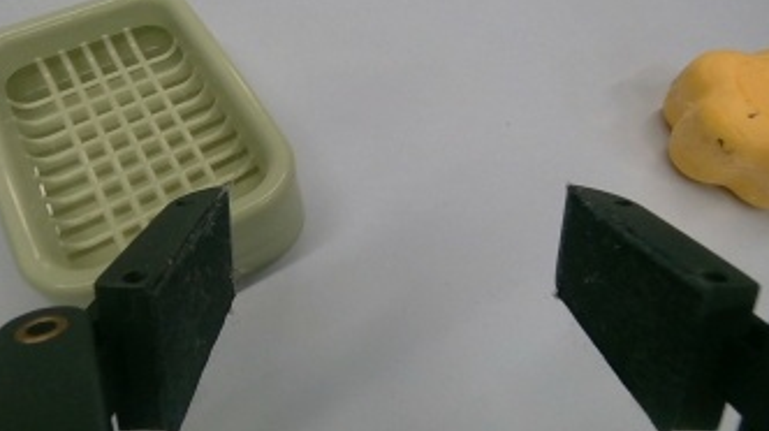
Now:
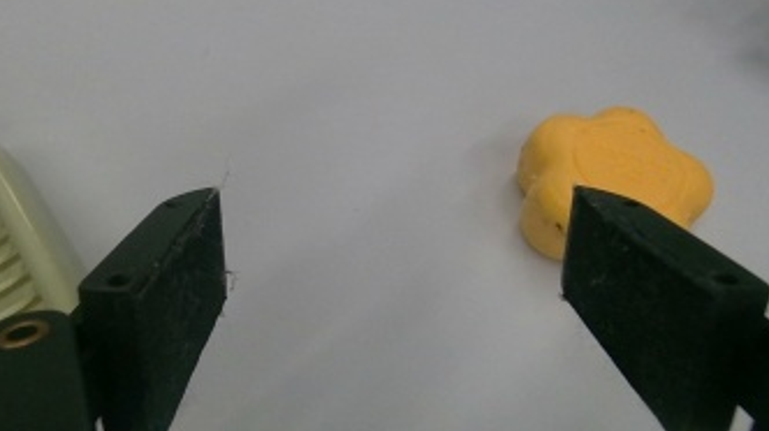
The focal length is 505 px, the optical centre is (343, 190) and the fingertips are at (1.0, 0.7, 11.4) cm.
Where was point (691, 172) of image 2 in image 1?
out of view
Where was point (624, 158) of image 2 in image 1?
out of view
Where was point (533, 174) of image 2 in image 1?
[688, 102]
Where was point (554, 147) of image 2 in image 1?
[716, 74]
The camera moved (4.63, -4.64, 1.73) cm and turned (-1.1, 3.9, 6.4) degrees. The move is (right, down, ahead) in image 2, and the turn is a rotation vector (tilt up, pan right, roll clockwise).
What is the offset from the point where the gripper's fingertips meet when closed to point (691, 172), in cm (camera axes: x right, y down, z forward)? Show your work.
Match in image 1: out of view, so can't triangulate
Depth ≈ 17.2 cm
Right of the camera = (x - centre x) * depth / focal length = (691 - 343) * 17.2 / 505 = 11.9 cm
Down from the camera = (y - centre y) * depth / focal length = (172 - 190) * 17.2 / 505 = -0.6 cm
Offset = (right, down, depth) - fingertips = (11.9, -0.6, 17.2) - (1.0, 0.7, 11.4) = (10.9, -1.3, 5.8) cm
Between the fingers? no
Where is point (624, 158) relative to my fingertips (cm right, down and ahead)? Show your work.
Match in image 1: out of view, so can't triangulate
Depth ≈ 17.2 cm
Right of the camera = (x - centre x) * depth / focal length = (624 - 343) * 17.2 / 505 = 9.6 cm
Down from the camera = (y - centre y) * depth / focal length = (158 - 190) * 17.2 / 505 = -1.1 cm
Offset = (right, down, depth) - fingertips = (9.6, -1.1, 17.2) - (1.0, 0.7, 11.4) = (8.6, -1.8, 5.8) cm
Between the fingers? no
